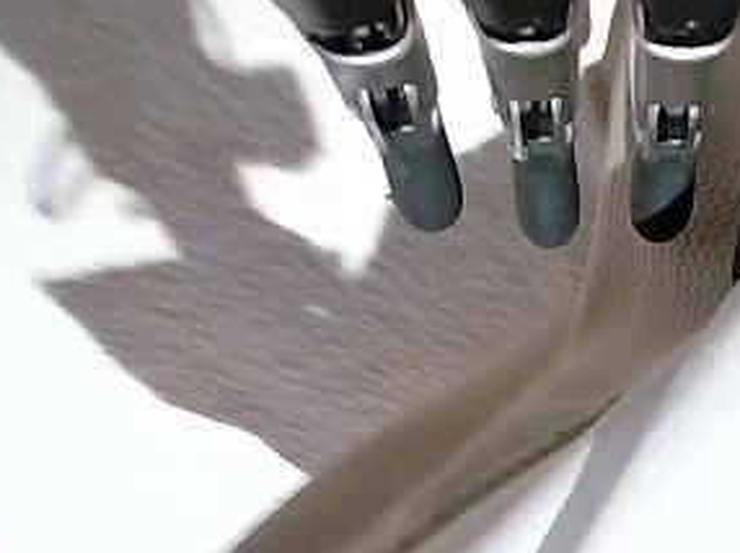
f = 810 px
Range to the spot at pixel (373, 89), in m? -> 0.149 m
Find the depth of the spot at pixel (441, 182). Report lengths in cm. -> 15.8 cm
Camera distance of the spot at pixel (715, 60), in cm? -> 13.4 cm
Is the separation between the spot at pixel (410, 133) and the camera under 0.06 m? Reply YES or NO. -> NO
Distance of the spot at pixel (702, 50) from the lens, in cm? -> 13.3 cm
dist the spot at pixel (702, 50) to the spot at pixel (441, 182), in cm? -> 5.1 cm
